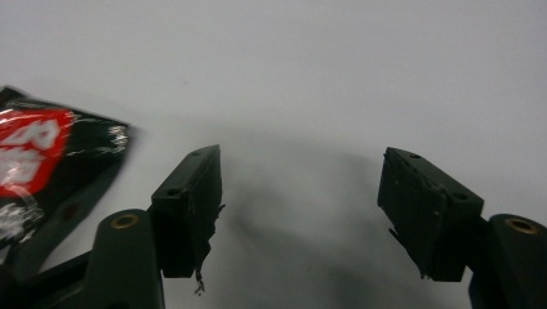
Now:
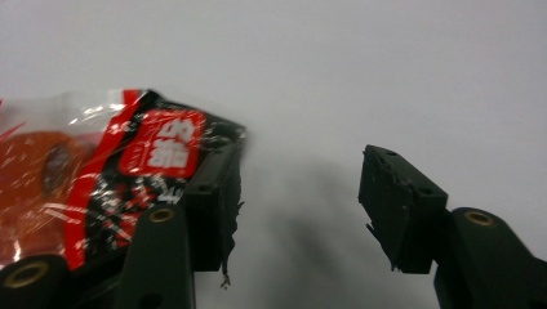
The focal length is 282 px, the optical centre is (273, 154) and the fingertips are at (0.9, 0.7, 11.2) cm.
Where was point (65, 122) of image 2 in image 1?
out of view
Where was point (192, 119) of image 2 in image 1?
[58, 119]
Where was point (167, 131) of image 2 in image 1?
[15, 138]
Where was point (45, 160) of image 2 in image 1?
out of view
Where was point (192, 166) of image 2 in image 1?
[44, 179]
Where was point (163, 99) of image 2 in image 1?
[23, 97]
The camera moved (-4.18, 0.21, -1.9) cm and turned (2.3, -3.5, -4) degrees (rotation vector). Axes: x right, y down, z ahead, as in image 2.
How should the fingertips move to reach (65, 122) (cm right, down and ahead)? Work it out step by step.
Same point in image 1: out of view, so can't triangulate
Depth ≈ 14.3 cm
Right of the camera ≈ -10.7 cm
Down from the camera ≈ -1.6 cm
From the fingertips = (right, down, depth) − fingertips = (-10.7, -1.6, 14.3) − (0.9, 0.7, 11.2) = (-11.6, -2.3, 3.1) cm
Would the fingertips close on that exact spot? no
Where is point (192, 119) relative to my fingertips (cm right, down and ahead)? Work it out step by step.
Same point in image 1: (58, 119)
Lens distortion: small
Without the rotation = (58, 119) rotated by (-2.3, 3.5, 4) degrees = (87, 118)
Shift in x = 87 − 192 = -105 px
Pixels from centre = 87 − 273 = -186 px
Depth = (focal length × move right − pixels from centre × move ahead) / shift = (282 × (-4.18) − (-186) × (-1.9)) / (-105) = (-1178.76 − 353.4) / (-105) = -1532.16 / (-105) = 14.6 cm
Right of the camera = (x − centre x) × depth / focal length = (192 − 273) × 14.6 / 282 = -4.2 cm
Down from the camera = (y − centre y) × depth / focal length = (119 − 154) × 14.6 / 282 = -1.8 cm
From the fingertips = (right, down, depth) − fingertips = (-4.2, -1.8, 14.6) − (0.9, 0.7, 11.2) = (-5.1, -2.5, 3.4) cm
Would the fingertips close on that exact spot? no
